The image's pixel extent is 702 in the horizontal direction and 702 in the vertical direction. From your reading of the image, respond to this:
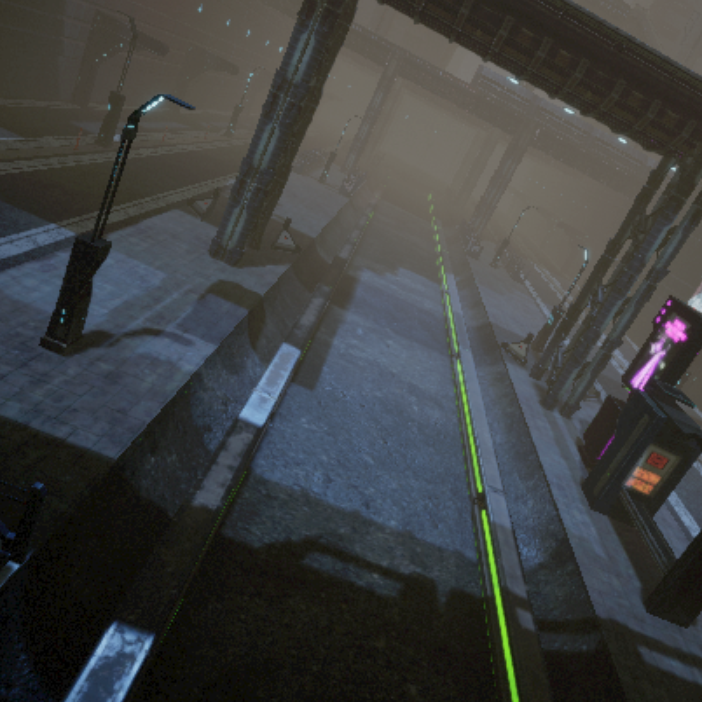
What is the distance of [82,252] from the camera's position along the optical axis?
11.4m

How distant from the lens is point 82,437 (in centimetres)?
1053

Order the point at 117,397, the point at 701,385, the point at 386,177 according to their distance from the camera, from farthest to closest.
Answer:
the point at 386,177, the point at 701,385, the point at 117,397

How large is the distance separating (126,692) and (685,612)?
37.9ft

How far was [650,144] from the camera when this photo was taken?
17549 mm

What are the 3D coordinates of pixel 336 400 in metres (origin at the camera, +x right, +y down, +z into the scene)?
(-0.35, 1.45, 17.40)

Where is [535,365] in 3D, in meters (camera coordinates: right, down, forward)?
(7.97, 0.59, 23.26)

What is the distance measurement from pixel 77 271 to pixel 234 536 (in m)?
5.95

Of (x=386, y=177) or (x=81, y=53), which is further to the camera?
(x=386, y=177)

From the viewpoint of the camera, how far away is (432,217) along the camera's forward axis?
195 feet

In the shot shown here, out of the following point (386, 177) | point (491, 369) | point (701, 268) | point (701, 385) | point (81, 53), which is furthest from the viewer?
point (386, 177)

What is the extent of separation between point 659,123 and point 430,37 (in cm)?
6071

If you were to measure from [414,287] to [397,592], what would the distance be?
74.2 feet

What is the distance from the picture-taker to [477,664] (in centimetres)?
1095

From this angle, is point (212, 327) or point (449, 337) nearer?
point (212, 327)

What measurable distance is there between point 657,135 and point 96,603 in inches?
748

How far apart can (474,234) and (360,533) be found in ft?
130

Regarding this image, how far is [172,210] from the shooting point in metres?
22.7

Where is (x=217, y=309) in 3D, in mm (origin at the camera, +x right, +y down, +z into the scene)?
(-3773, -1267, 16864)

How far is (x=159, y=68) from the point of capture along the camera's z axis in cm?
3771

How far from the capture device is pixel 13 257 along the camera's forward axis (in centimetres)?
1480

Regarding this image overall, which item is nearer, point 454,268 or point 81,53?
point 81,53

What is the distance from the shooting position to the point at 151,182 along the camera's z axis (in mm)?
24706
